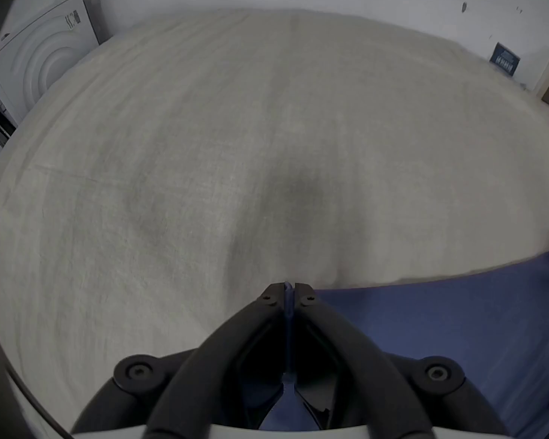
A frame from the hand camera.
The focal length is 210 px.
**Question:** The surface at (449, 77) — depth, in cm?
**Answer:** 24.7 cm

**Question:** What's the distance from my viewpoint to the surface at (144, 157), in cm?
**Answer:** 17.7 cm

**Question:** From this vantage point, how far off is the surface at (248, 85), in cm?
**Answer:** 21.1 cm

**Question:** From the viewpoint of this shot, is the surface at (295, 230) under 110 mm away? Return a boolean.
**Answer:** False

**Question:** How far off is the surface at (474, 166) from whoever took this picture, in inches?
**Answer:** 6.4 in

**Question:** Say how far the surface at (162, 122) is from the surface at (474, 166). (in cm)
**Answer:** 35.5 cm

